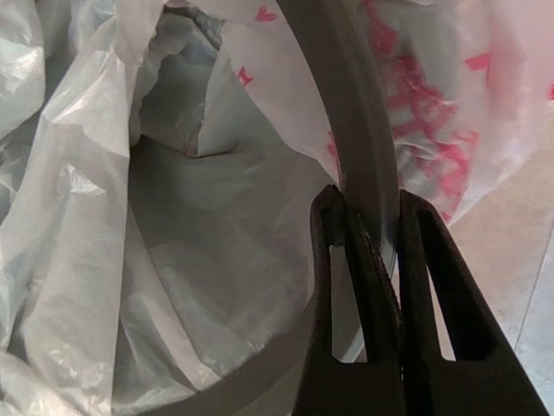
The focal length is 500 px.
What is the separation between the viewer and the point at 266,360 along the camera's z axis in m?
0.171

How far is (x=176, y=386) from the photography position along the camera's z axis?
191mm

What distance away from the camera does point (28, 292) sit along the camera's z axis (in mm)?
204

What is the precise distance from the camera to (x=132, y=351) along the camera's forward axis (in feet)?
0.653

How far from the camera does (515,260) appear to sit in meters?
0.543

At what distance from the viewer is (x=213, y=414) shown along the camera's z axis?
0.175 metres

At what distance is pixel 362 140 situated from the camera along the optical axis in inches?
4.56

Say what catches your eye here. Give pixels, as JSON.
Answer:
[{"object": "hoop", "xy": [345, 99]}]
